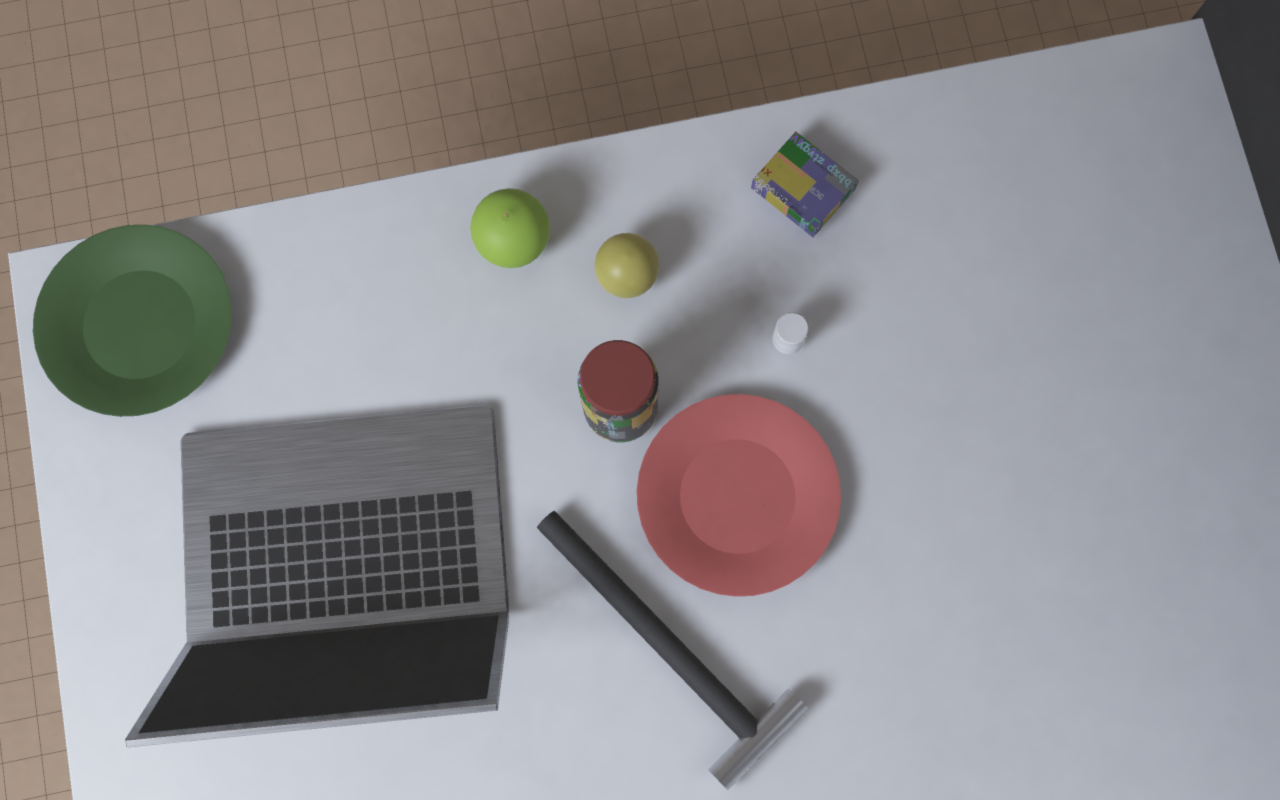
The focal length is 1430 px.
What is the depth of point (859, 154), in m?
1.52
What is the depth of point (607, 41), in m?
2.30
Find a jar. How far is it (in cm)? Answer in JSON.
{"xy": [619, 390], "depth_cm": 132.6}
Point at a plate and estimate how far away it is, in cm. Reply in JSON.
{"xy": [738, 495], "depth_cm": 144.2}
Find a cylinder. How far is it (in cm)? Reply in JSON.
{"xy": [790, 333], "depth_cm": 143.5}
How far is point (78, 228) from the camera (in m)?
2.24
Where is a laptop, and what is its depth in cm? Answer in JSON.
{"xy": [337, 576], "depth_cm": 141.9}
